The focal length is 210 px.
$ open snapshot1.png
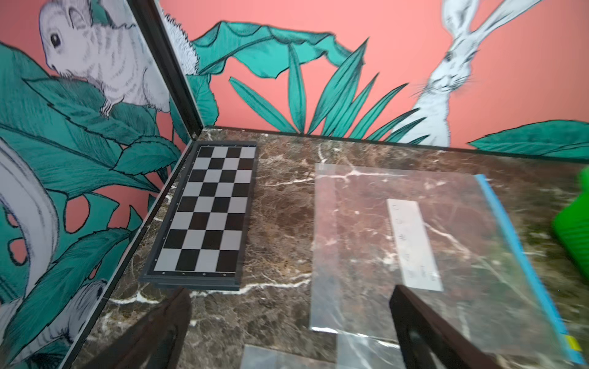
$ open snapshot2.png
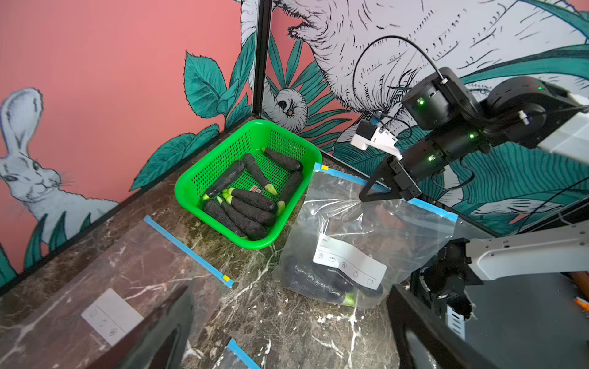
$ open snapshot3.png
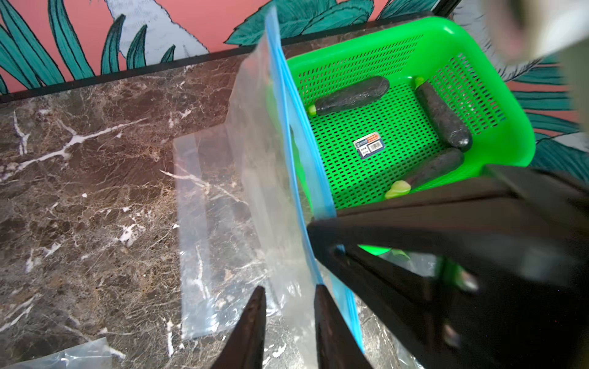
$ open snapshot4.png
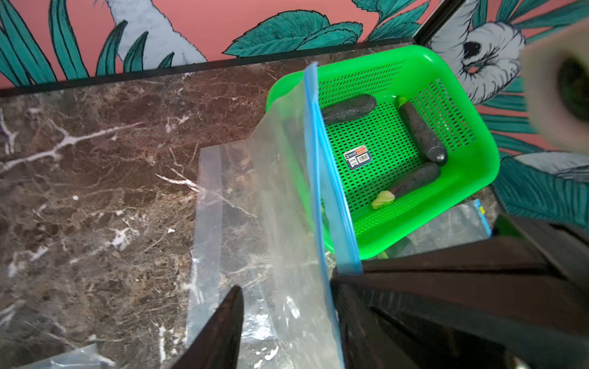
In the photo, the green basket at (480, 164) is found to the right of the gripper.
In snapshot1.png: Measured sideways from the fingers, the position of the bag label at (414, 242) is 7.9 inches to the right.
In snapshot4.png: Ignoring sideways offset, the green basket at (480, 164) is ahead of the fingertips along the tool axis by 11.0 inches.
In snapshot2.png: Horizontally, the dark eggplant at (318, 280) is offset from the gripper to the right.
